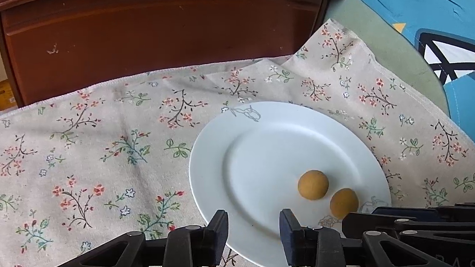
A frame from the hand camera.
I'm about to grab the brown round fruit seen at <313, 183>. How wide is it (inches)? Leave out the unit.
1.1
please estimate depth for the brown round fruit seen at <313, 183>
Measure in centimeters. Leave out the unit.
24.2
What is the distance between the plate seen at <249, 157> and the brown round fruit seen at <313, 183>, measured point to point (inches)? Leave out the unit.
2.7
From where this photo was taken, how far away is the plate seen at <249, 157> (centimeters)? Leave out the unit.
26.6
